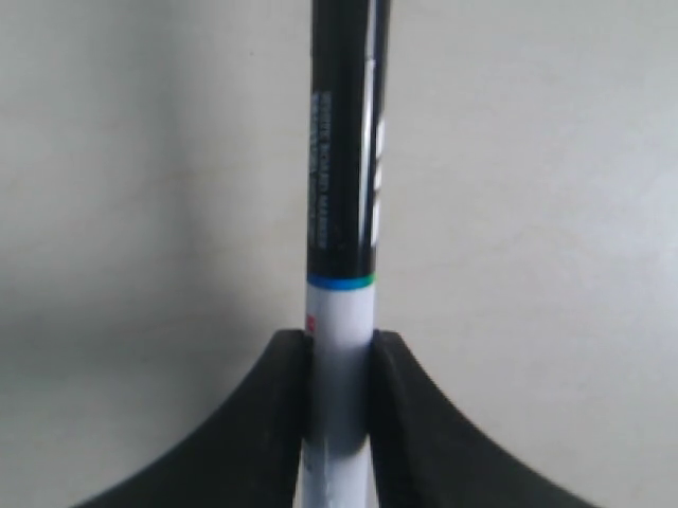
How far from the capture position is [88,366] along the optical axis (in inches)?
5.35

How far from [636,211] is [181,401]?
138 mm

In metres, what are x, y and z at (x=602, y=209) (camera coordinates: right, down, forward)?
(0.075, -0.006, 0.149)

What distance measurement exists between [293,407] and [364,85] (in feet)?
0.191

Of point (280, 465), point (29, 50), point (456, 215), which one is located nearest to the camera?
point (280, 465)

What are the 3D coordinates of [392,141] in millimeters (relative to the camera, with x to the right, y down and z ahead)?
(15, -24, 137)

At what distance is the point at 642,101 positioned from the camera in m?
0.146

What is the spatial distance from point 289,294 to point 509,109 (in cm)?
7.7

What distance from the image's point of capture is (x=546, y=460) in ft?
0.530

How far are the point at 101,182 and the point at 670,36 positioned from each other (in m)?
0.155

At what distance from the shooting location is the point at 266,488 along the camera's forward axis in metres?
0.062

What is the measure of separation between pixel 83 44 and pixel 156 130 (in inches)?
0.97

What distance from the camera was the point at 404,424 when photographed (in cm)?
7.8

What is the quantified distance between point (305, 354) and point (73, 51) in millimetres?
88

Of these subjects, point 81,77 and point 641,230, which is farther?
point 641,230

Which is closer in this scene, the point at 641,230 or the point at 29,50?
the point at 29,50

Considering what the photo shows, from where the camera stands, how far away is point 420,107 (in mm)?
137

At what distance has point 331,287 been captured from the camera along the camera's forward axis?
0.102 metres

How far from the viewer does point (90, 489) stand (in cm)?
14.2

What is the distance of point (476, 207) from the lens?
0.144 metres

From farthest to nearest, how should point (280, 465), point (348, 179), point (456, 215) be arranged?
point (456, 215), point (348, 179), point (280, 465)

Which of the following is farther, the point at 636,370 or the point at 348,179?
the point at 636,370

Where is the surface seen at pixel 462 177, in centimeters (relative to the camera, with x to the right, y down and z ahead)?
(3.4, -1.4, 14.2)
